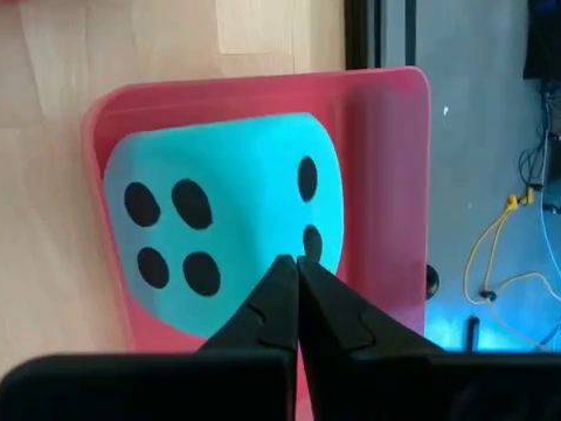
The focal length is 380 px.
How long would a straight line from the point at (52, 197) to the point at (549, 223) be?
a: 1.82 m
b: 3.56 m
b
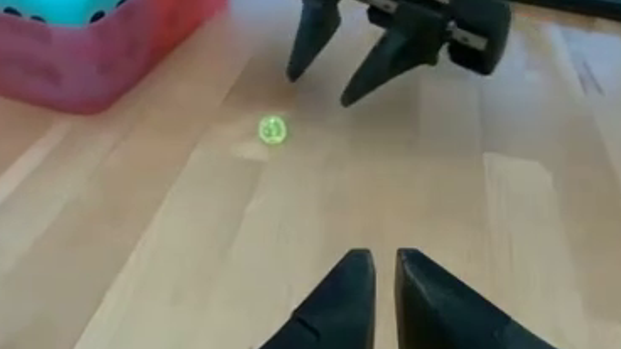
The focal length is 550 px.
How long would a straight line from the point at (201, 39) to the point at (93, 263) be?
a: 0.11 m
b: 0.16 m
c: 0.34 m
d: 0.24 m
d
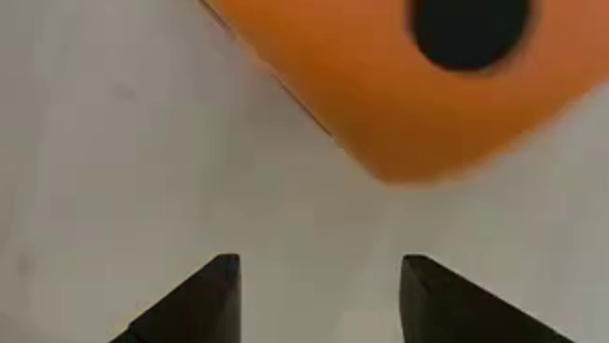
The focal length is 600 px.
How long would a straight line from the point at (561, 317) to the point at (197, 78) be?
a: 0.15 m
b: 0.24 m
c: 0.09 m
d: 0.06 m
a
